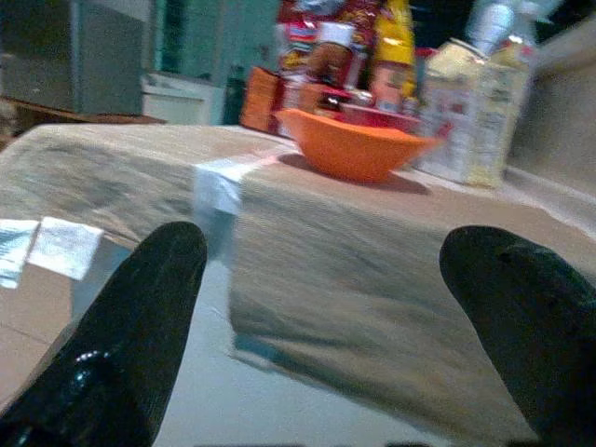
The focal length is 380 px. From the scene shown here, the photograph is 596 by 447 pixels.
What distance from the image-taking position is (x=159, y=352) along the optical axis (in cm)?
6.9

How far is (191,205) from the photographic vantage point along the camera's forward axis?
327mm

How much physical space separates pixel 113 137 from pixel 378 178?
27.7 cm

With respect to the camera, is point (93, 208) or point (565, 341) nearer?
point (565, 341)

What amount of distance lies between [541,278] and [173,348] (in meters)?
0.072

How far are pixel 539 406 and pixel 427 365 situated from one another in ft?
0.836

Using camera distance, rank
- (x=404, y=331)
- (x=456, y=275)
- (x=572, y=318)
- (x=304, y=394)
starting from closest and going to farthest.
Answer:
(x=572, y=318) → (x=456, y=275) → (x=404, y=331) → (x=304, y=394)

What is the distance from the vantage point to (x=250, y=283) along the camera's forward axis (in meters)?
0.323

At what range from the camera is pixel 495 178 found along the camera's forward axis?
23.61 inches

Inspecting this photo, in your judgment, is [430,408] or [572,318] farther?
[430,408]

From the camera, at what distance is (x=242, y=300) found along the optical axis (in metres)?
0.328

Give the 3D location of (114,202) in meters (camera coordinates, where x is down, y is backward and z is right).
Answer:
(-0.016, -0.347, -0.169)

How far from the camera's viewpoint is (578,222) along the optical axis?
422 mm

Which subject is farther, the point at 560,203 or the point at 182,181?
the point at 560,203

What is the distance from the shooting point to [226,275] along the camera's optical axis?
1.106 ft

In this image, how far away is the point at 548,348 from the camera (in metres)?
0.065

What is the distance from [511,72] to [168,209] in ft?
1.695

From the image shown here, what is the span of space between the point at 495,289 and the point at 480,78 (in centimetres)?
56.4

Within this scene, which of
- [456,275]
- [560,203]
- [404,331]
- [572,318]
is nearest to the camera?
[572,318]

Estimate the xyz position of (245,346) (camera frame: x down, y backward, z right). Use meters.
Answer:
(0.119, -0.356, -0.049)

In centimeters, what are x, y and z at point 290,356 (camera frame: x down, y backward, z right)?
(12.2, -33.9, -0.7)

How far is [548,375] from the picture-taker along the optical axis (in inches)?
2.60

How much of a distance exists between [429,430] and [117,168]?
360mm
